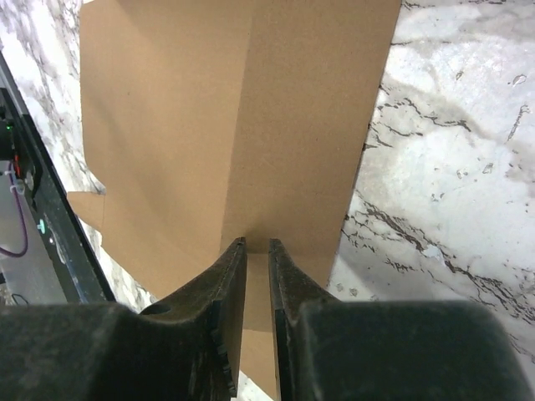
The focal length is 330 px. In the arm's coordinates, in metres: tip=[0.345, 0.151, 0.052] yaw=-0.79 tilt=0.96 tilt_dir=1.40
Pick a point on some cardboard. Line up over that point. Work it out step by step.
Cardboard: at (227, 109)
Spot straight below the gripper: (294, 233)
Offset right in the picture: about -0.045 m
Offset up in the picture: about 0.068 m
Picture right, in the arm's axes = (cos(yaw), sin(yaw)) = (cos(-0.79), sin(-0.79)) = (0.704, -0.710)
Picture up, in the arm's axes = (-sin(yaw), cos(yaw)) = (0.710, 0.704)
Move = offset right * picture right + offset up * picture up = -0.045 * (0.704, -0.710) + 0.068 * (0.710, 0.704) = (0.017, 0.080) m
Target = tip + move = (0.345, 0.151) + (0.017, 0.080) = (0.362, 0.231) m
Distance to move = sqrt(0.017^2 + 0.080^2) = 0.082 m
Already lined up (within 0.02 m)? 0.082 >= 0.02, so no
